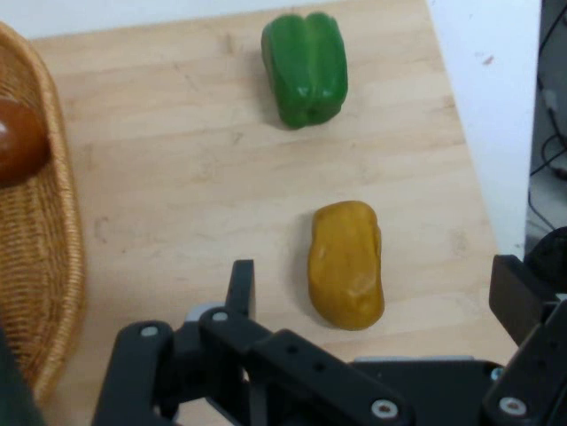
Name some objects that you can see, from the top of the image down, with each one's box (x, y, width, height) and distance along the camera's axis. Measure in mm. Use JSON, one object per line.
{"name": "green bell pepper", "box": [261, 12, 86, 116], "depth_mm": 416}
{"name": "wicker basket", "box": [0, 23, 84, 380], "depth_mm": 408}
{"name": "yellow bell pepper", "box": [308, 201, 76, 129], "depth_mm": 363}

